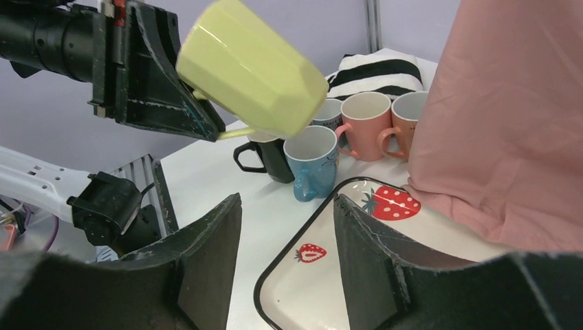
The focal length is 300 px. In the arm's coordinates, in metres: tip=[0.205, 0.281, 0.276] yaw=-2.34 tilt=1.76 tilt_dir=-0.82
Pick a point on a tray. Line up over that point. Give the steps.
Tray: pixel (298, 295)
Spot straight below the gripper: below the image
Error right in the image ≈ -0.050 m
Error up in the image ≈ 0.084 m
Image right, in the arm's axes = (cos(yaw), sin(yaw)) = (cos(-2.34), sin(-2.34)) = (-0.696, -0.718)
Image up, in the arm's axes = (-sin(yaw), cos(yaw)) = (0.718, -0.696)
Move = error right * image right + error up * image up = -0.050 * (-0.696, -0.718) + 0.084 * (0.718, -0.696) = (0.095, -0.023) m
Goal = tip + move = (0.205, 0.281) + (0.095, -0.023) = (0.300, 0.258) m
Distance to move = sqrt(0.095^2 + (-0.023)^2) = 0.098 m
Already lined up (within 0.02 m)? 0.098 >= 0.02, so no
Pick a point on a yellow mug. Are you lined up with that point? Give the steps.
Yellow mug: pixel (243, 69)
Spot straight below the gripper: below the image
Error right in the image ≈ -0.025 m
Error up in the image ≈ 0.111 m
Image right, in the arm's axes = (cos(yaw), sin(yaw)) = (cos(-2.34), sin(-2.34)) = (-0.696, -0.718)
Image up, in the arm's axes = (-sin(yaw), cos(yaw)) = (0.718, -0.696)
Move = error right * image right + error up * image up = -0.025 * (-0.696, -0.718) + 0.111 * (0.718, -0.696) = (0.097, -0.059) m
Goal = tip + move = (0.205, 0.281) + (0.097, -0.059) = (0.302, 0.222) m
Distance to move = sqrt(0.097^2 + (-0.059)^2) = 0.114 m
Lined up (within 0.02 m)? 0.114 >= 0.02, so no
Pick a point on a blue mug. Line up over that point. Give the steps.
Blue mug: pixel (310, 149)
Spot straight below the gripper: below the image
Error right in the image ≈ -0.009 m
Error up in the image ≈ 0.289 m
Image right, in the arm's axes = (cos(yaw), sin(yaw)) = (cos(-2.34), sin(-2.34)) = (-0.696, -0.718)
Image up, in the arm's axes = (-sin(yaw), cos(yaw)) = (0.718, -0.696)
Move = error right * image right + error up * image up = -0.009 * (-0.696, -0.718) + 0.289 * (0.718, -0.696) = (0.214, -0.195) m
Goal = tip + move = (0.205, 0.281) + (0.214, -0.195) = (0.419, 0.086) m
Distance to move = sqrt(0.214^2 + (-0.195)^2) = 0.290 m
Already lined up (within 0.02 m)? 0.290 >= 0.02, so no
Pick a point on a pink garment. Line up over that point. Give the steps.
Pink garment: pixel (496, 158)
Spot straight below the gripper: below the image
Error right in the image ≈ 0.230 m
Error up in the image ≈ 0.194 m
Image right, in the arm's axes = (cos(yaw), sin(yaw)) = (cos(-2.34), sin(-2.34)) = (-0.696, -0.718)
Image up, in the arm's axes = (-sin(yaw), cos(yaw)) = (0.718, -0.696)
Move = error right * image right + error up * image up = 0.230 * (-0.696, -0.718) + 0.194 * (0.718, -0.696) = (-0.021, -0.300) m
Goal = tip + move = (0.205, 0.281) + (-0.021, -0.300) = (0.184, -0.019) m
Distance to move = sqrt((-0.021)^2 + (-0.300)^2) = 0.301 m
Already lined up (within 0.02 m)? 0.301 >= 0.02, so no
